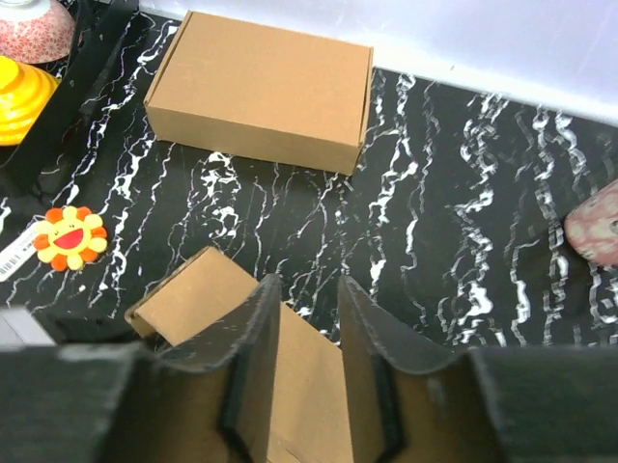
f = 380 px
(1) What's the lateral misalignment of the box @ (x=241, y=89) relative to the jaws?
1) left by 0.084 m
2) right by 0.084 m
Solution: 1
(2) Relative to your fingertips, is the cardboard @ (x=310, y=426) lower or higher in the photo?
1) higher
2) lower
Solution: 2
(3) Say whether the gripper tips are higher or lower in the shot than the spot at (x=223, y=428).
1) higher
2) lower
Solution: 1
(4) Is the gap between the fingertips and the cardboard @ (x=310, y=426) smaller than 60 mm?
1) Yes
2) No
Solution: 2
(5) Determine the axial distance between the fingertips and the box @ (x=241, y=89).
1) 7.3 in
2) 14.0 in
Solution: 2
